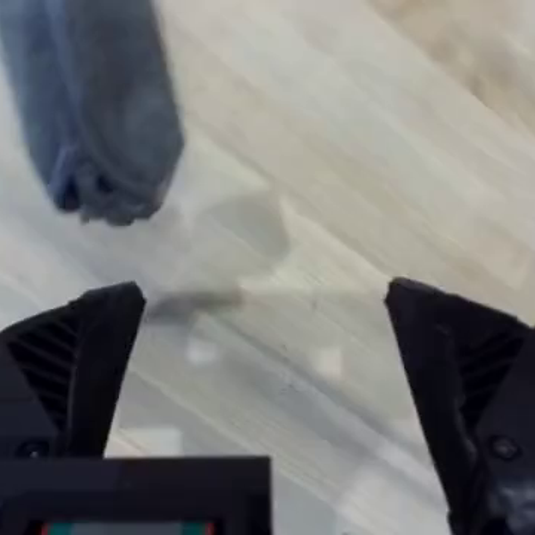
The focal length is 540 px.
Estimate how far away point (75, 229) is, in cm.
33.5
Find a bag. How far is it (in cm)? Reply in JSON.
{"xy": [97, 109], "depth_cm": 27.6}
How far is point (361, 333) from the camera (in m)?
0.36
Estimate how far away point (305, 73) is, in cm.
35.6
